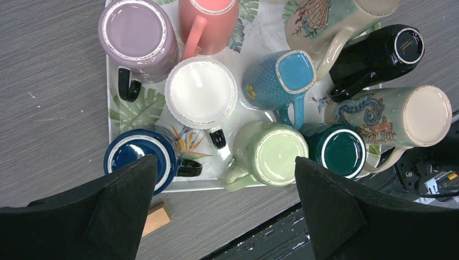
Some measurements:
Input: Looking from the camera, on which side of the mug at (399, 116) would you find the handle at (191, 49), right or left?
Output: left
Input: Suppose you tipped the photo onto its side so its top edge faced right. Which of the small wood block at (158, 219) or the handle would sit nearer the left edge?
Output: the small wood block
Input: To make the handle's bounding box enclose the mug as well, do you extend it on the right or left side?
Output: right
Input: Reading the picture as a north-up map, is the mug further south than the handle?
Output: yes
Input: Picture a shutter sliding down over the image from the top. Which gets covered first: the small wood block at (158, 219) or the mug?
Output: the mug
